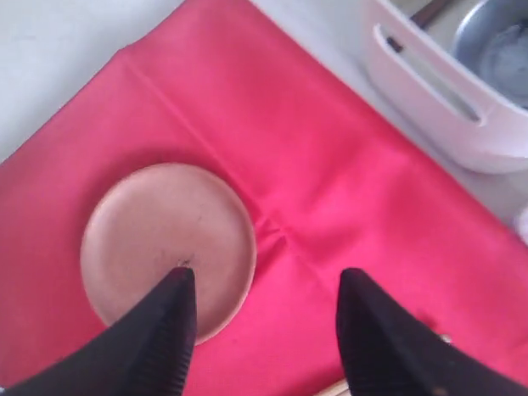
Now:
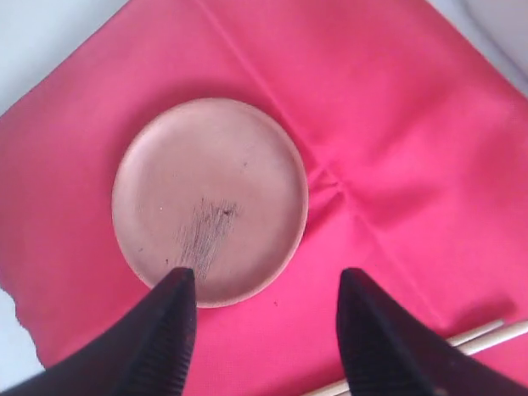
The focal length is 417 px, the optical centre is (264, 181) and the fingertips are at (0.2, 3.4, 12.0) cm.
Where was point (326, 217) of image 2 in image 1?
[272, 259]
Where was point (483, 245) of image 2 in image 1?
[403, 274]
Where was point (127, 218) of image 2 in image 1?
[95, 273]
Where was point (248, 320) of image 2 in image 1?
[210, 359]
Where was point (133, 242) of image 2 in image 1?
[102, 294]
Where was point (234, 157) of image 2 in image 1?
[189, 213]
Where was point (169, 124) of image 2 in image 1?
[129, 188]
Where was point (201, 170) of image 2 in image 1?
[160, 226]
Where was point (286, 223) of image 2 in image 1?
[238, 267]
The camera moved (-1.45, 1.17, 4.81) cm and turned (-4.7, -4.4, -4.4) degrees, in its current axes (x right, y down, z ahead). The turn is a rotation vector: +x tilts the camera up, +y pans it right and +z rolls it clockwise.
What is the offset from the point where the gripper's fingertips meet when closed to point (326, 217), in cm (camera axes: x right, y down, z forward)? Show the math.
Match in image 1: (272, 259)
Lens distortion: small
With the camera's turn undone = (272, 259) rotated by (4.7, 4.4, 4.4) degrees = (299, 226)
Shift in x = 299 - 326 = -27 px
Pixels from centre = 299 - 264 = 35 px
Depth = (focal length * move right - pixels from centre * move ahead) / shift = (417 * (-1.45) - 35 * 4.81) / (-27) = (-604.65 - 168.35) / (-27) = -773 / (-27) = 28.6 cm
Right of the camera = (x - centre x) * depth / focal length = (326 - 264) * 28.6 / 417 = 4.3 cm
Down from the camera = (y - centre y) * depth / focal length = (217 - 181) * 28.6 / 417 = 2.5 cm
From the fingertips = (right, down, depth) - fingertips = (4.3, 2.5, 28.6) - (0.2, 3.4, 12.0) = (4.1, -0.9, 16.6) cm
Between the fingers? no
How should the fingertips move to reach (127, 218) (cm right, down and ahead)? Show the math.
Match in image 1: (95, 273)
Lens distortion: small
With the camera's turn undone = (95, 273) rotated by (4.7, 4.4, 4.4) degrees = (128, 224)
Shift in y = 224 - 218 = 6 px, too small to triangulate
Depth ~ 31.7 cm
Right of the camera = (x - centre x) * depth / focal length = (127 - 264) * 31.7 / 417 = -10.4 cm
Down from the camera = (y - centre y) * depth / focal length = (218 - 181) * 31.7 / 417 = 2.8 cm
From the fingertips = (right, down, depth) - fingertips = (-10.4, 2.8, 31.7) - (0.2, 3.4, 12.0) = (-10.6, -0.6, 19.7) cm
Between the fingers? no
